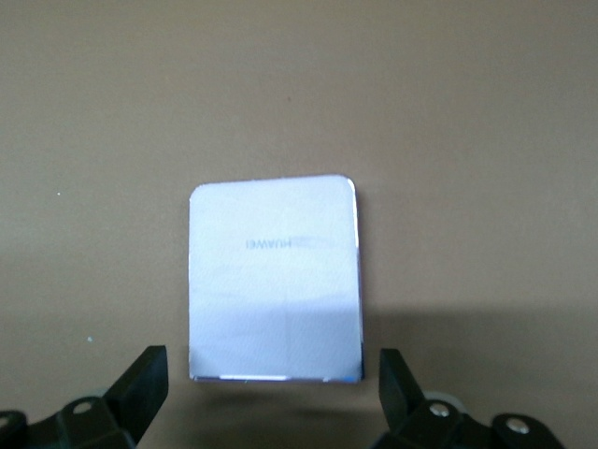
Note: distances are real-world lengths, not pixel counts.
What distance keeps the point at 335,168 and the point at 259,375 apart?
10.0 cm

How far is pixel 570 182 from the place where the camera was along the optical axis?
0.161 metres

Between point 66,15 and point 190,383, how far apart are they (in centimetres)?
21.5

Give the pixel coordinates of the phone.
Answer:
[277, 281]

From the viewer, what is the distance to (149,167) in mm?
187

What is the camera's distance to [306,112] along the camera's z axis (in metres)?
0.181

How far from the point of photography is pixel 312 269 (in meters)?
0.153

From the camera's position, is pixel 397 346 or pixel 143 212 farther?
pixel 143 212

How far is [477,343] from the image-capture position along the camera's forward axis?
0.157 m

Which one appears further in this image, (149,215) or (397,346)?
(149,215)

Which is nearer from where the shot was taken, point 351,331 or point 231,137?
point 351,331

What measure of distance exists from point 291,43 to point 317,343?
0.149 meters

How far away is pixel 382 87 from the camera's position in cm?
17.8

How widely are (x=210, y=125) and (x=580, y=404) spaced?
20.9 cm

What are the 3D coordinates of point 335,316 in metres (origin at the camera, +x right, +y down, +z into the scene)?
(0.014, 0.038, 0.150)

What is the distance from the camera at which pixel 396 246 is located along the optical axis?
0.548 feet

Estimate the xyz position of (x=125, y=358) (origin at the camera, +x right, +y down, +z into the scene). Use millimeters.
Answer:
(-86, 65, 175)

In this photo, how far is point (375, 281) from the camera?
0.545 ft
